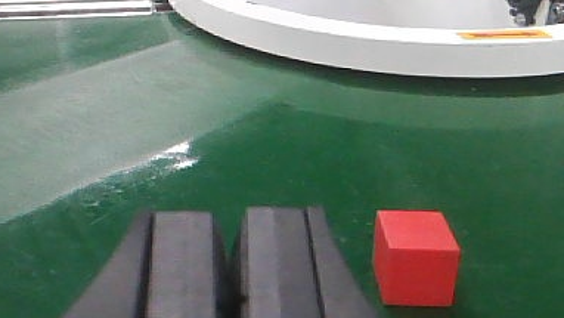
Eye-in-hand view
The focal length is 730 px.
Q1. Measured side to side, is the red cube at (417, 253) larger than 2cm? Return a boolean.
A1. true

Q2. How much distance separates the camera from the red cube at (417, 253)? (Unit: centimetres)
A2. 36.0cm

